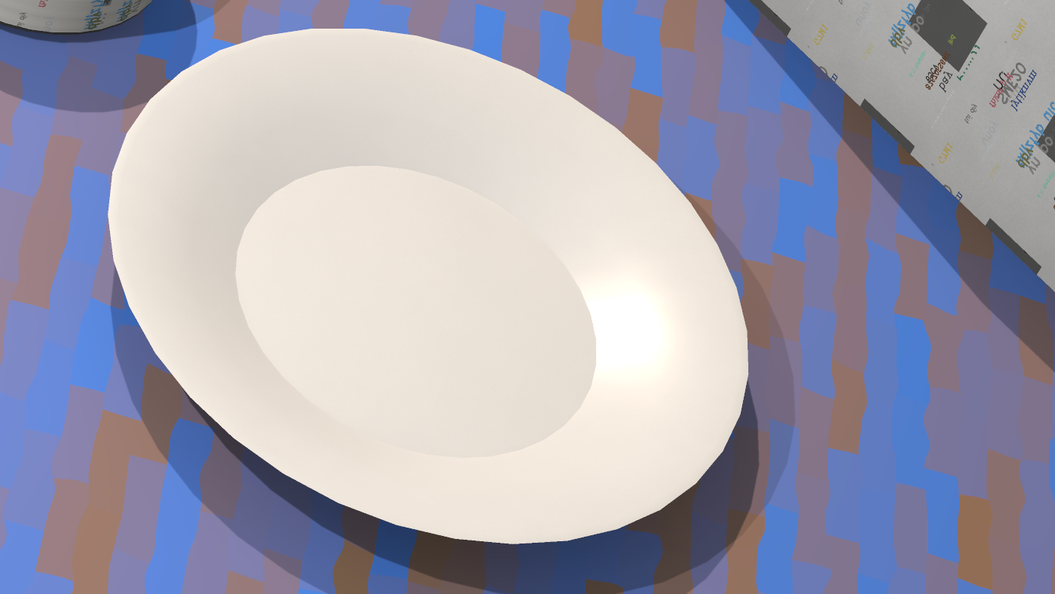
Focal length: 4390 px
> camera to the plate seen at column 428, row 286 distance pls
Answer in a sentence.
The camera is separated from the plate seen at column 428, row 286 by 1.27 m.
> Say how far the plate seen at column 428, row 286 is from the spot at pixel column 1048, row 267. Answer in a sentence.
distance from the plate seen at column 428, row 286 to the spot at pixel column 1048, row 267 is roughly 0.21 m
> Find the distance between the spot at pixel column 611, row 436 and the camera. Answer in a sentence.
The depth of the spot at pixel column 611, row 436 is 1.25 m.
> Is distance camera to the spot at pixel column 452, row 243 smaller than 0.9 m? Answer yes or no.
No
